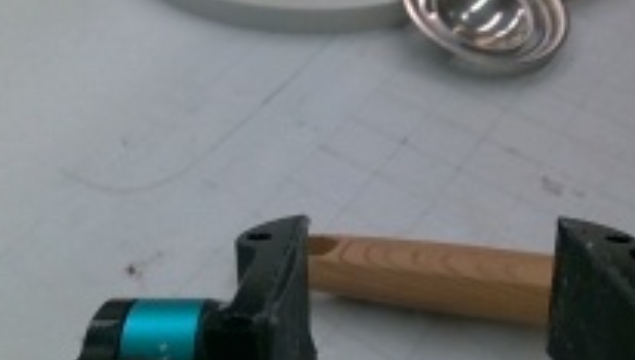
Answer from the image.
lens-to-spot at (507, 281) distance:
0.18 m
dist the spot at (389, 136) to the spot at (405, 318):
0.08 m
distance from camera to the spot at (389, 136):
0.25 m
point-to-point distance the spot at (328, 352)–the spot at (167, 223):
0.07 m
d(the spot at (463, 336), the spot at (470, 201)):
0.05 m
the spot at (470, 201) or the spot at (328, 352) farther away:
the spot at (470, 201)
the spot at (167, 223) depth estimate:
0.23 m
